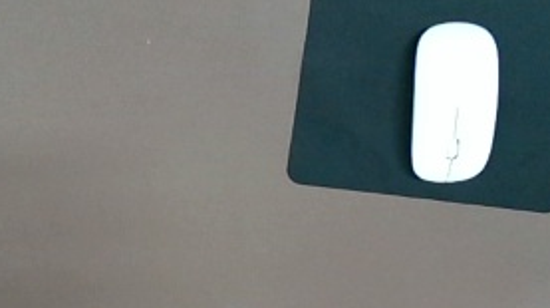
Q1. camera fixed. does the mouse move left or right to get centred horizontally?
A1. left

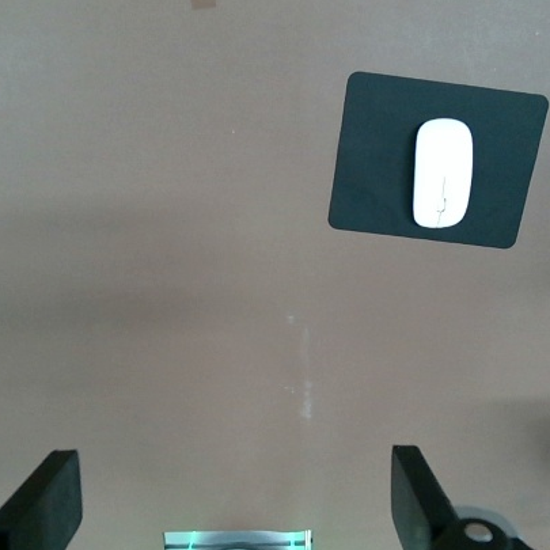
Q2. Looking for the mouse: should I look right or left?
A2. right

